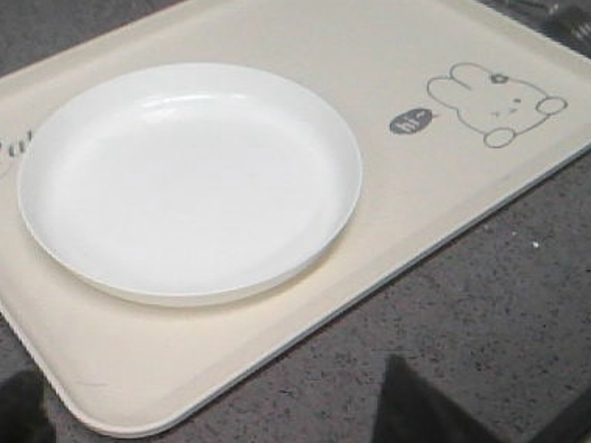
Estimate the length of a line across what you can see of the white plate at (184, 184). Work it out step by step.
Real span ≈ 18.1 cm
Edge pixels: (19, 184), (360, 184)
Span in the image = 360 - 19 = 341 px
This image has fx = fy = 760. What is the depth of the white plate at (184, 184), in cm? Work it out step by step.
Distance from the camera = focal length * real span / span in the image = 760 * 18.1 / 341 = 40.3 cm
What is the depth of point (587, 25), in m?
0.52
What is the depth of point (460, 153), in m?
0.44
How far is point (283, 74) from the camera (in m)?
0.50
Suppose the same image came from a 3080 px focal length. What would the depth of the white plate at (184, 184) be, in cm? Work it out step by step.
Distance from the camera = focal length * real span / span in the image = 3080 * 18.1 / 341 = 163.5 cm
